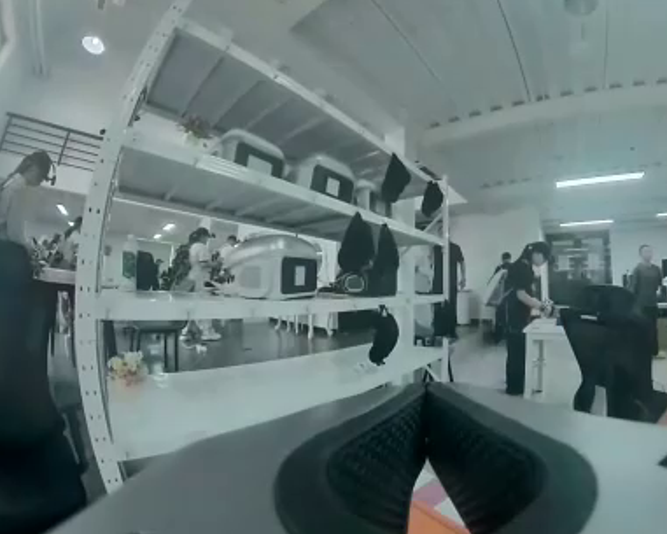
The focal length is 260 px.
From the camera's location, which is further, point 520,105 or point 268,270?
point 520,105

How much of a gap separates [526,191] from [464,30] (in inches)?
126.23

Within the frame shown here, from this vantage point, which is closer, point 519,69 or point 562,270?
point 519,69

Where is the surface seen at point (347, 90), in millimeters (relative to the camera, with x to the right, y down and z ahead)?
(40, -1419, 1919)

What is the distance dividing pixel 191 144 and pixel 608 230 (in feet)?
22.18

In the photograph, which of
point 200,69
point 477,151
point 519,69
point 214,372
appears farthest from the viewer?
point 477,151

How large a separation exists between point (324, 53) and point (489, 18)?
1201 mm

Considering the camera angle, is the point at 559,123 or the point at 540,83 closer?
the point at 540,83

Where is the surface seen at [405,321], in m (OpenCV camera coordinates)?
(0.628, 0.498, 2.296)

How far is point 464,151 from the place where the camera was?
293.0 cm

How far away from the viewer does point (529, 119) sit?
1.83 m

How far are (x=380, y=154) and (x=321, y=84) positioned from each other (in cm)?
100.1

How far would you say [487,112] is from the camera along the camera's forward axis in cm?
212.1

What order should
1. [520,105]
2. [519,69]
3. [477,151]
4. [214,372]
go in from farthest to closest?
1. [477,151]
2. [520,105]
3. [519,69]
4. [214,372]

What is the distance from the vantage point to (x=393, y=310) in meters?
2.28

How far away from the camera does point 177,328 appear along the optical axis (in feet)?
7.20

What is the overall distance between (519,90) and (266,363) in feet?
9.59

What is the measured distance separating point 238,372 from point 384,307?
79.5 centimetres

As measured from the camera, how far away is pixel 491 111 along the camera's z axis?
2.08 m

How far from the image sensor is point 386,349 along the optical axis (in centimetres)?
124.1

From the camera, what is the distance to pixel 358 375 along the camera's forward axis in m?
1.31

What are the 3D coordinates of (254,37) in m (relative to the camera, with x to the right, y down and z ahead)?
(-0.620, -1.473, 1.463)

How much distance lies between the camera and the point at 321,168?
1179 millimetres
